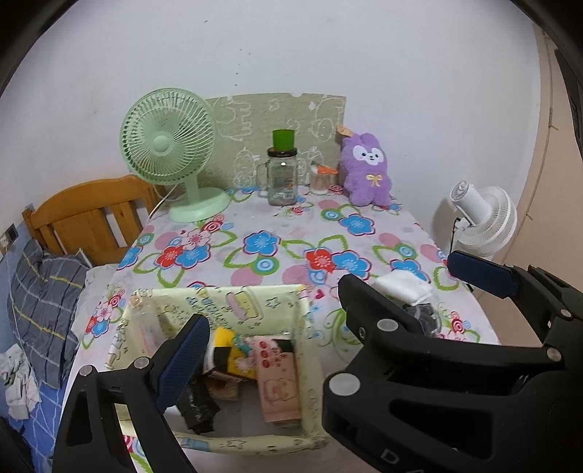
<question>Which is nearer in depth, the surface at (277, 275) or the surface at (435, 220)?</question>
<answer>The surface at (277, 275)</answer>
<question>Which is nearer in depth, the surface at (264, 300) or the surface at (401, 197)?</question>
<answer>The surface at (264, 300)</answer>
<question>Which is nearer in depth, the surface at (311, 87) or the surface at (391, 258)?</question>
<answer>The surface at (391, 258)</answer>
